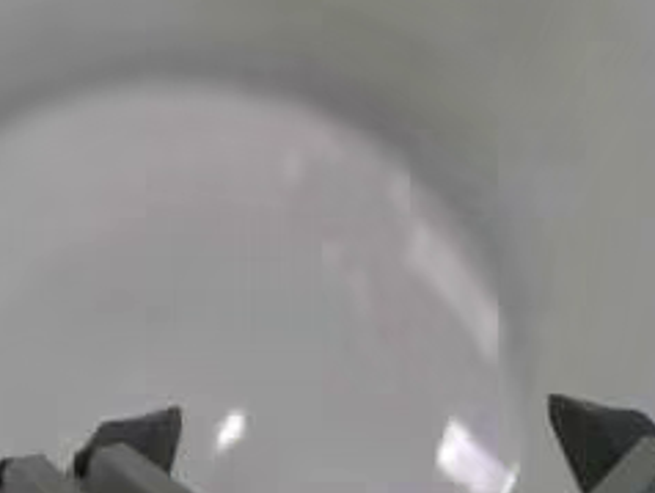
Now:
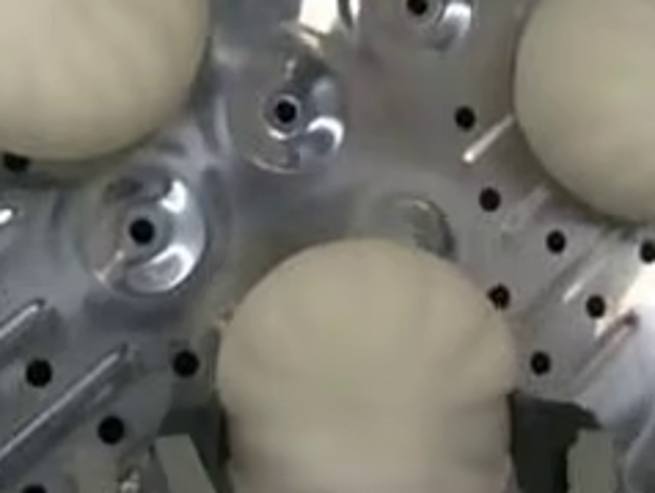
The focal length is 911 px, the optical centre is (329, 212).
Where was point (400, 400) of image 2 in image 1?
out of view
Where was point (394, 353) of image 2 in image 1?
out of view
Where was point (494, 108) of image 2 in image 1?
out of view
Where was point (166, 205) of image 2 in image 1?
out of view
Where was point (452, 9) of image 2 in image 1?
out of view
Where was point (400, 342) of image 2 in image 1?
out of view
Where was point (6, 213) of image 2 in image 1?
out of view
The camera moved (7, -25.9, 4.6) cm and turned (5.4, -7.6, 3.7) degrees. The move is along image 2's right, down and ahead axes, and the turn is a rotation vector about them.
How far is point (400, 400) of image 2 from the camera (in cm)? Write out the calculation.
Same point in image 1: out of view, so can't triangulate
Depth by eye ≈ 21.5 cm
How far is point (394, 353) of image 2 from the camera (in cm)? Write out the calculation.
Same point in image 1: out of view, so can't triangulate
Depth by eye ≈ 21.7 cm
